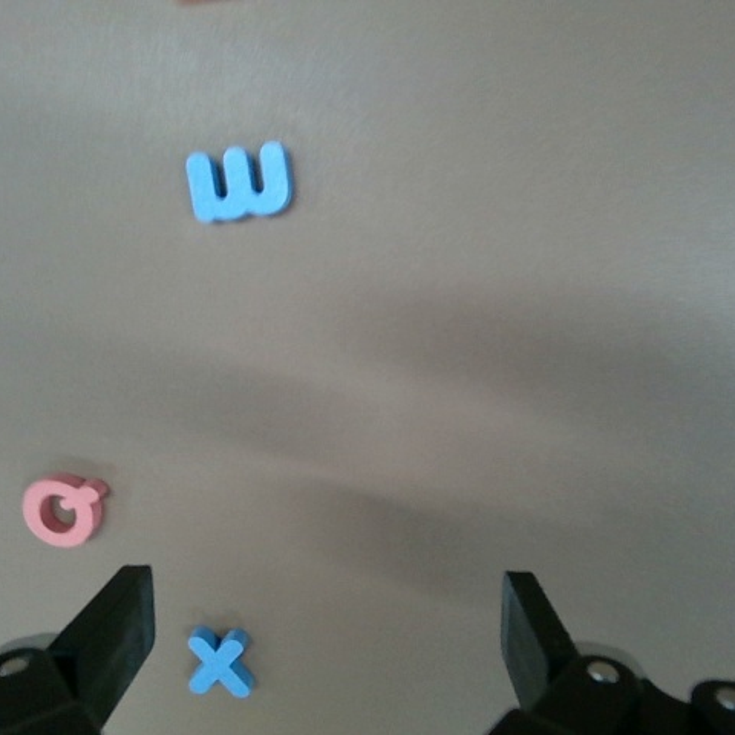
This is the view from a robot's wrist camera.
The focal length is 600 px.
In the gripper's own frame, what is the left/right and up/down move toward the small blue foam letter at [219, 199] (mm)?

Go 44 millimetres left and 121 millimetres up.

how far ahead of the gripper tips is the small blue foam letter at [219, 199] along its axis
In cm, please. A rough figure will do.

Close to 6 centimetres.

